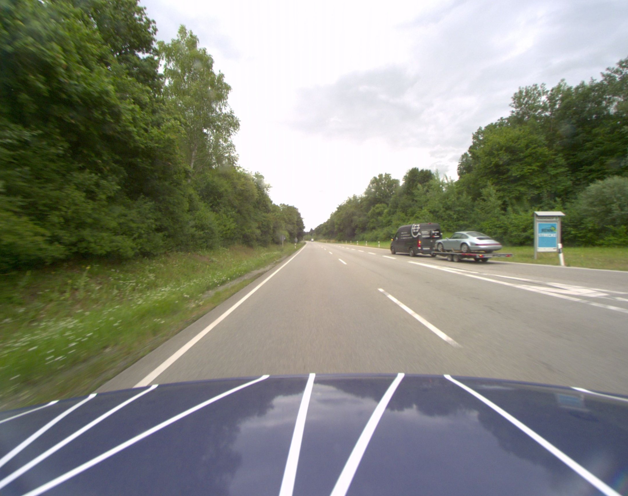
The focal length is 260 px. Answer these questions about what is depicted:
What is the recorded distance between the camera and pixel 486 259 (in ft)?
43.4

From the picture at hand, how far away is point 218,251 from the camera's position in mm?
19706

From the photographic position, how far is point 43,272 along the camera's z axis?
740 centimetres

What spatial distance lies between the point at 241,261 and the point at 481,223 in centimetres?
3405

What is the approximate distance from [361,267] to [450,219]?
33.1 metres

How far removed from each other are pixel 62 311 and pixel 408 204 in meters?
53.5

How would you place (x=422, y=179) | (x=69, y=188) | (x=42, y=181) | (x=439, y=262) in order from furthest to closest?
(x=422, y=179), (x=439, y=262), (x=69, y=188), (x=42, y=181)

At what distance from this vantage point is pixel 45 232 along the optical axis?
6.74 metres

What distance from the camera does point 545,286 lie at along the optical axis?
8.01m

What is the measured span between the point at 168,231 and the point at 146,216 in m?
2.55

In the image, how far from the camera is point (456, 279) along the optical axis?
9640mm

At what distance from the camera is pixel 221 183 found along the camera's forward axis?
2200cm

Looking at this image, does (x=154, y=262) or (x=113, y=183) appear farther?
(x=154, y=262)

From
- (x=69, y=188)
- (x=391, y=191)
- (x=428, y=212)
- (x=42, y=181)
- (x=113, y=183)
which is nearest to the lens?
(x=42, y=181)

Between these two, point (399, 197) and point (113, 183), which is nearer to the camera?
point (113, 183)

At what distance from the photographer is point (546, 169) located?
114ft

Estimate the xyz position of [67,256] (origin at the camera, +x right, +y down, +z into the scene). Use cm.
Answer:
(-713, 26, 758)

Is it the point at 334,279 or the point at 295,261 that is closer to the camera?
the point at 334,279

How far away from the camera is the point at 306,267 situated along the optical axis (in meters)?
15.7

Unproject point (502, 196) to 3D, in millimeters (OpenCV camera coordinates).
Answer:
(25907, -7136, 36081)

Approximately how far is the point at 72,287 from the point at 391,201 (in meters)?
67.7

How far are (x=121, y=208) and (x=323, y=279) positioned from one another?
28.5ft

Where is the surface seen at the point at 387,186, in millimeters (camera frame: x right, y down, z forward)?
(21670, -18320, 77273)
